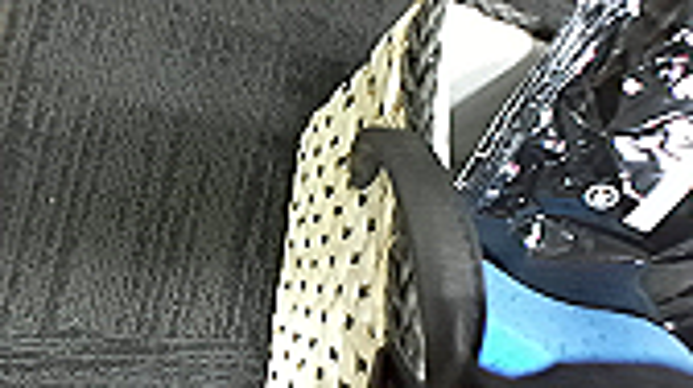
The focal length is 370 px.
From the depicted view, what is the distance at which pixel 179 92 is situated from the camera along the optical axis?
281 millimetres

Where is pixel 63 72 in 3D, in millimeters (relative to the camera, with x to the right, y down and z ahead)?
(-190, -91, 252)

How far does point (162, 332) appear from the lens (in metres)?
0.270

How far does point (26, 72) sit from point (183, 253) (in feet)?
0.517

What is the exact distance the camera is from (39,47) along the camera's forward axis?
0.247 m

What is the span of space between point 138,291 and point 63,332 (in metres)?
0.050

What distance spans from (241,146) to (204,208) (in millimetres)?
57

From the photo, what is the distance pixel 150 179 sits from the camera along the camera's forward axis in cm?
27.0

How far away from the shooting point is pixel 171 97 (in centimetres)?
27.9

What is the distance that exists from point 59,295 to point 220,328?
10.9 cm

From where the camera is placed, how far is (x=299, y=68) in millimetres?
322

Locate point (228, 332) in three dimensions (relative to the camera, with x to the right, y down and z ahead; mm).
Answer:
(-88, 100, 288)

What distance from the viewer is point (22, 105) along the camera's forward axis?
0.242 meters

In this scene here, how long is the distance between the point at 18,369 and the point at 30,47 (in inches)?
8.30

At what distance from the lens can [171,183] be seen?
0.904 feet

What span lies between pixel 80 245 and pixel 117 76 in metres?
0.122

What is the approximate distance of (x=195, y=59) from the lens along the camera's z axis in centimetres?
28.7

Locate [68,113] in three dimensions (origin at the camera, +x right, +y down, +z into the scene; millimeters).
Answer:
(-187, -62, 251)
